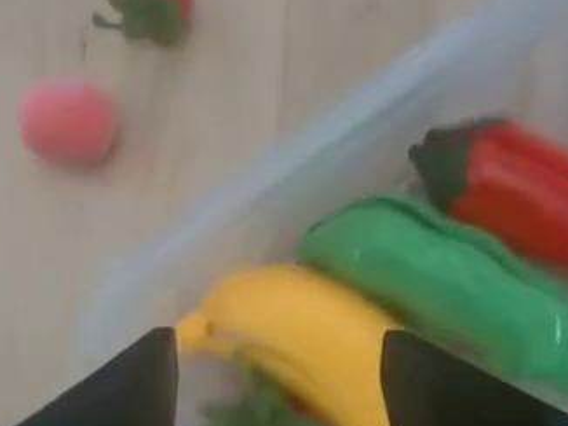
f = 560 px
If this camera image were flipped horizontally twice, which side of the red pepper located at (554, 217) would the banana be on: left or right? left
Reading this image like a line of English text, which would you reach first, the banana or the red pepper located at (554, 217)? the banana
